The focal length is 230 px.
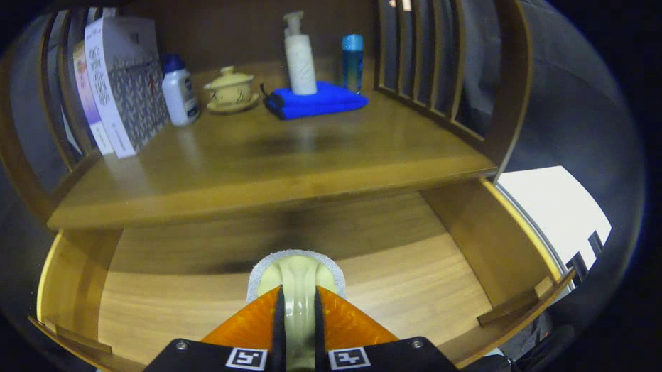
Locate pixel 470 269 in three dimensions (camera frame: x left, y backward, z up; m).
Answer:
(-0.185, -0.242, -0.118)

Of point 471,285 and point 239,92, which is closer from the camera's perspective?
point 471,285

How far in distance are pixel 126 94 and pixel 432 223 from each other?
471 mm

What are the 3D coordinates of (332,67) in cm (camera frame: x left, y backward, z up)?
(-1.2, -42.9, 28.3)

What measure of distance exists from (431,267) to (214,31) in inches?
22.20

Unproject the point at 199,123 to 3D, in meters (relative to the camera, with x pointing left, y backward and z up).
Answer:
(0.199, -0.305, 0.113)

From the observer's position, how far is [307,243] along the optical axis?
27.3cm

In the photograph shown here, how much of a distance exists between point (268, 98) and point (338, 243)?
0.935 ft

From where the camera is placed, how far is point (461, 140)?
268 mm

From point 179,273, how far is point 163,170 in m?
0.15

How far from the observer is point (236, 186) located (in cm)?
18.1

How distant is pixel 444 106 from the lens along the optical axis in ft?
0.98

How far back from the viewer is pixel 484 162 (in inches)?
8.81

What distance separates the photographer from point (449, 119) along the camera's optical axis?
0.947 feet

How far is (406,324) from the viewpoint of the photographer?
18.8cm

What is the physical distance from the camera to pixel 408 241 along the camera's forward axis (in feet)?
0.92

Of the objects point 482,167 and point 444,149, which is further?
point 444,149

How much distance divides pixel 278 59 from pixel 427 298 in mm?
505

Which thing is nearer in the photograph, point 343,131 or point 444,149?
point 444,149

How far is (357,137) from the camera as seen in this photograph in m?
0.26

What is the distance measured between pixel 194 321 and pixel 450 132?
414mm
